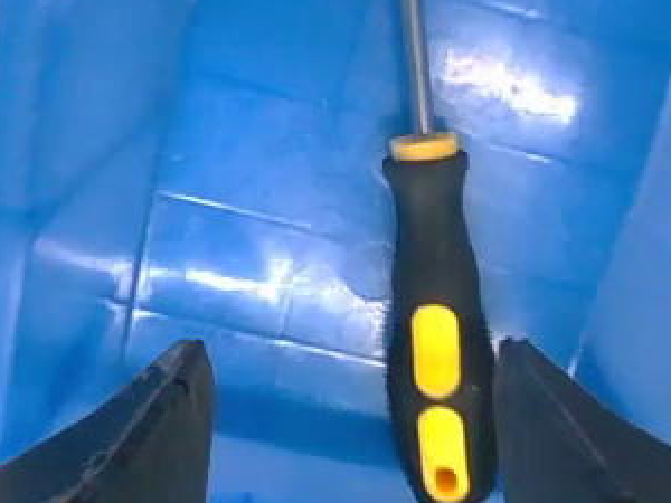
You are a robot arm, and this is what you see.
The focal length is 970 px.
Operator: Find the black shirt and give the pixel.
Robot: I can't see the black shirt here.
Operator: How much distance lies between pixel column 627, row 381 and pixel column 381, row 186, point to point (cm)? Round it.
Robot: It's about 8 centimeters.
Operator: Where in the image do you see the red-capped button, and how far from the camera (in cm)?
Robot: I can't answer that: there isn't a red-capped button in the photo.
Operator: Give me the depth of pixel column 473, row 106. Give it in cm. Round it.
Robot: Looks like 25 centimeters.
